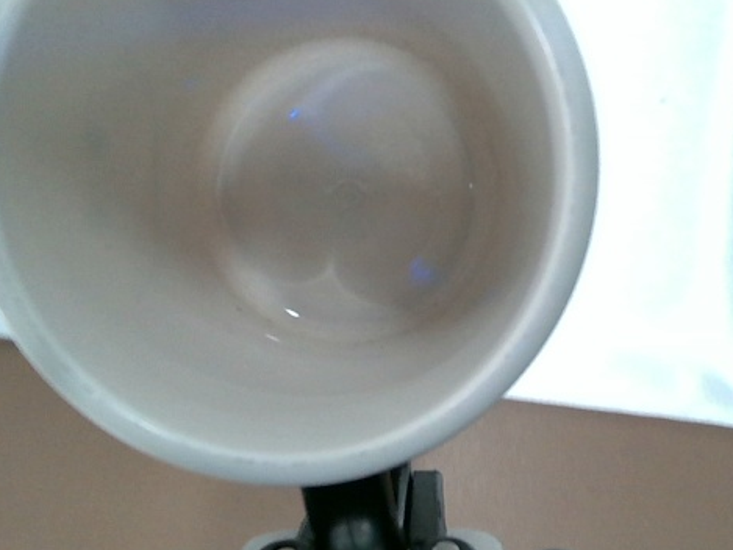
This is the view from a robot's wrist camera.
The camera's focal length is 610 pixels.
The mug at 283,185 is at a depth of 16.8 cm.
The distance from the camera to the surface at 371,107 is 16.2 cm.
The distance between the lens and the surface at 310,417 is 11.6 cm.
